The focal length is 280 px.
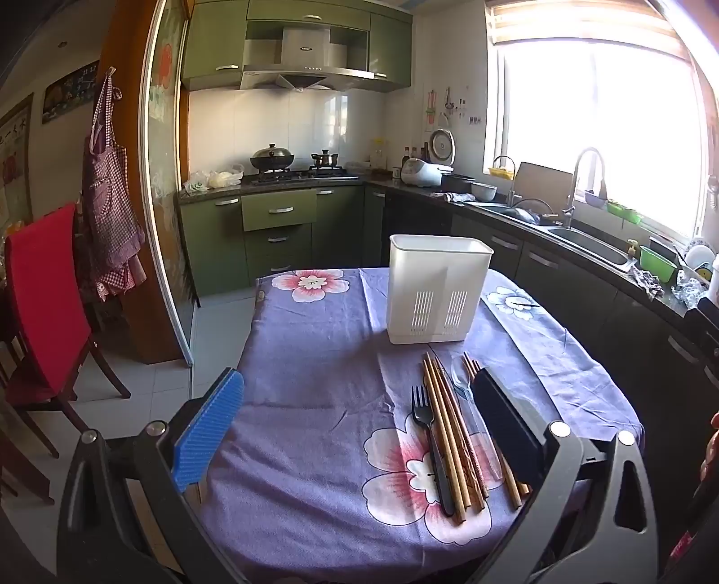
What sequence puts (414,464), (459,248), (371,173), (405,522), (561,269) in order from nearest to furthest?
1. (405,522)
2. (414,464)
3. (459,248)
4. (561,269)
5. (371,173)

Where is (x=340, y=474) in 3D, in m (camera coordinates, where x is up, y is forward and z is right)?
(-0.179, 0.233, -0.016)

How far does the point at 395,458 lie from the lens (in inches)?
9.87

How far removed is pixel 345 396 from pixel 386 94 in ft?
8.728

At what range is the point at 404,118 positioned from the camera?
199.5 cm

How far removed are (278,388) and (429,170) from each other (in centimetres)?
155.6

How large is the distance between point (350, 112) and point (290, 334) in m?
2.342

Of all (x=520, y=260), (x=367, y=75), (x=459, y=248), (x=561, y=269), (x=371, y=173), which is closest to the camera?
(x=459, y=248)

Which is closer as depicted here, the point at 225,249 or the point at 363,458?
the point at 363,458

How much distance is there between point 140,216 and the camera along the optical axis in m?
0.862

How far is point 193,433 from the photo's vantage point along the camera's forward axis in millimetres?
67

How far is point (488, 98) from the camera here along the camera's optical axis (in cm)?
129.5

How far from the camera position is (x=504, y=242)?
0.928 metres

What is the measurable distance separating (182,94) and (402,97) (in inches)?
70.30

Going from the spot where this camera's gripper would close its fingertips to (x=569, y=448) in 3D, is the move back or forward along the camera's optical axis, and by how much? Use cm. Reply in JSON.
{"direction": "back", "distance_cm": 8.0}

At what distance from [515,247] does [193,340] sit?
5.620ft

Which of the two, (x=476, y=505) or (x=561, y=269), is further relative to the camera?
(x=561, y=269)

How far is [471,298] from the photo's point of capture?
1.255 feet

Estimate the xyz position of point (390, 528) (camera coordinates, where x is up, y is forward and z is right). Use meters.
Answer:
(-0.210, 0.180, 0.030)

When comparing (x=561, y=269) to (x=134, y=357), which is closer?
(x=561, y=269)

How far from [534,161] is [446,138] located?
0.590 m

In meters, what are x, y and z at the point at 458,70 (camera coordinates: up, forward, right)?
(1.593, 1.383, 0.720)

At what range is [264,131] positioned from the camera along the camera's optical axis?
6.051ft

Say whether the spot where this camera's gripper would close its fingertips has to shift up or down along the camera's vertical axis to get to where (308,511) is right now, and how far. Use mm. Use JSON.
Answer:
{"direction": "down", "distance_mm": 165}

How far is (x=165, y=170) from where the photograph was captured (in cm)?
113.6

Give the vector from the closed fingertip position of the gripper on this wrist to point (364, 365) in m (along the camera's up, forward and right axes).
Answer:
(-0.064, 0.247, 0.010)

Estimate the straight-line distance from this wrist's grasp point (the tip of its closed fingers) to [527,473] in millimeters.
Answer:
91
